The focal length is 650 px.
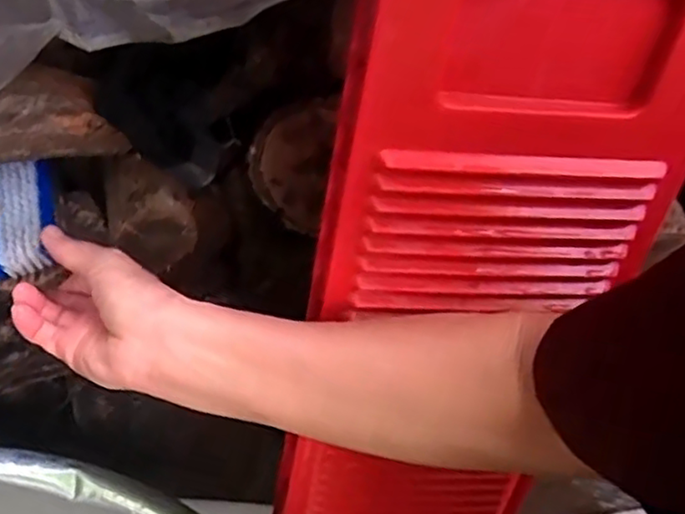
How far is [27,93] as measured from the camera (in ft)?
1.38

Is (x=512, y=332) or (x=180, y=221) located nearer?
(x=512, y=332)

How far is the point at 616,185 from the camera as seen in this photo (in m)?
0.39

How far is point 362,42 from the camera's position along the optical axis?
34.1cm

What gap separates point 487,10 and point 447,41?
0.02 metres

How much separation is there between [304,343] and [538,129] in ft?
0.58

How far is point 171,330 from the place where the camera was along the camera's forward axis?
37.2 cm

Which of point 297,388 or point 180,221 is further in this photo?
point 180,221

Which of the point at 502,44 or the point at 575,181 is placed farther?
the point at 575,181

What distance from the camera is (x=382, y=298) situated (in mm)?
416

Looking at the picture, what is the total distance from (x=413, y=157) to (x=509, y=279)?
110 millimetres

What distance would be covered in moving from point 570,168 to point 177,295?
238 millimetres

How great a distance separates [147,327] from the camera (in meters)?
0.37

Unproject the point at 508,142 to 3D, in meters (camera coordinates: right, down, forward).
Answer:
(0.090, -0.064, 0.370)

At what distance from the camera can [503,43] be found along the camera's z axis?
1.123ft

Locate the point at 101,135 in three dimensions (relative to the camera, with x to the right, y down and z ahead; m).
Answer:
(-0.174, -0.088, 0.444)

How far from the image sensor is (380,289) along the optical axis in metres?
0.41

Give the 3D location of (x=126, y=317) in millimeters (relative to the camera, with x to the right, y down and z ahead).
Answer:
(-128, 36, 375)

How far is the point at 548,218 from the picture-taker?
40.1cm

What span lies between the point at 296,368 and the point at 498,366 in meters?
0.11

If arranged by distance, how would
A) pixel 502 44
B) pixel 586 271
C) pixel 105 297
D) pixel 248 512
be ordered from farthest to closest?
pixel 248 512 > pixel 586 271 > pixel 105 297 > pixel 502 44

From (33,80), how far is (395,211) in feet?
0.88

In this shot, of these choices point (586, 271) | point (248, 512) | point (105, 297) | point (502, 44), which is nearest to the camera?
point (502, 44)
